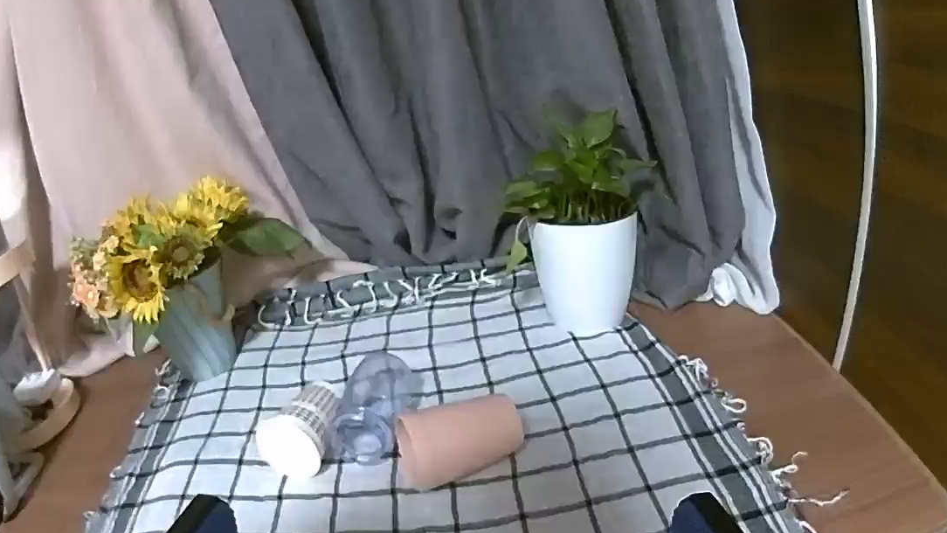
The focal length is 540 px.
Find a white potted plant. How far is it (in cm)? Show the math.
Position in the image: (584, 244)
Edges: (505, 207), (636, 230)
Size in the image = sqrt((636 - 505)**2 + (230 - 207)**2) = 133 px
Actual size ~ 16.3 cm
Distance from the camera = focal length * actual size / size in the image = 540 * 16.3 / 133 = 66.2 cm
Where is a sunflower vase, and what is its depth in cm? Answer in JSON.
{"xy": [183, 277], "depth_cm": 59.3}
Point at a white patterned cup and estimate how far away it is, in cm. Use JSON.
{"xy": [297, 432], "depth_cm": 50.9}
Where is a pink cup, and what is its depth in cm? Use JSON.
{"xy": [459, 440], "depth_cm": 47.0}
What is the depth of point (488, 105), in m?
0.698
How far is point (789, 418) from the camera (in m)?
0.485
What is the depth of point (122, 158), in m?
0.676
